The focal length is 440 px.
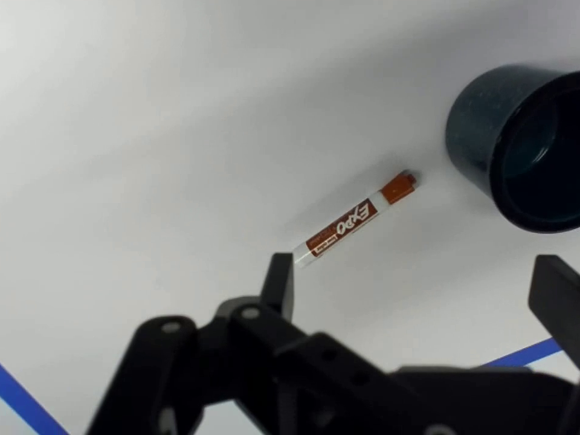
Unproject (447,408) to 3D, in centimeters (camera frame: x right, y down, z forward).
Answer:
(3.0, 3.6, 8.2)

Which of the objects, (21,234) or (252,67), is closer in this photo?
(252,67)

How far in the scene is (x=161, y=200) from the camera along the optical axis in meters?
0.355

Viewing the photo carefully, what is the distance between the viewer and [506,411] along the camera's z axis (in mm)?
81

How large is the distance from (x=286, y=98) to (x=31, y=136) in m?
0.181

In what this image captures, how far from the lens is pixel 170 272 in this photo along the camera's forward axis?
38.2cm

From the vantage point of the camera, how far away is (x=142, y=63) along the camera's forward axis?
0.313 meters

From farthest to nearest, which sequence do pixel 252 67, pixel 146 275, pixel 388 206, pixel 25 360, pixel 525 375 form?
pixel 25 360
pixel 146 275
pixel 388 206
pixel 252 67
pixel 525 375

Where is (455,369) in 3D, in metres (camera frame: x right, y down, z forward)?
(0.037, 0.034, 0.095)

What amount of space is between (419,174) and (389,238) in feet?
0.202

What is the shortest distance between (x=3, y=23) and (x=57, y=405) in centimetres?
33.1

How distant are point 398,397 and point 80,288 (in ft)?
1.196

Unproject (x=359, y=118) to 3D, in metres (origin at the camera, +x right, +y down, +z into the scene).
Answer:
(0.053, -0.076, 0.334)

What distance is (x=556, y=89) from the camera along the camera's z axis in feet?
0.794

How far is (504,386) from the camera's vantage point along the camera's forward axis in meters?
0.088

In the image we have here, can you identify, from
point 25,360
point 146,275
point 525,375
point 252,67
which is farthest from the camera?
point 25,360

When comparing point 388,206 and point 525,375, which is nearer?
point 525,375

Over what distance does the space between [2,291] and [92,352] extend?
0.088 m

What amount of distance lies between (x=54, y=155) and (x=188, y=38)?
0.130 m

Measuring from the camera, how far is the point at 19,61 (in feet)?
1.015

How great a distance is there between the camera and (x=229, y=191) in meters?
0.354

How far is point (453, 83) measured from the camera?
1.071ft
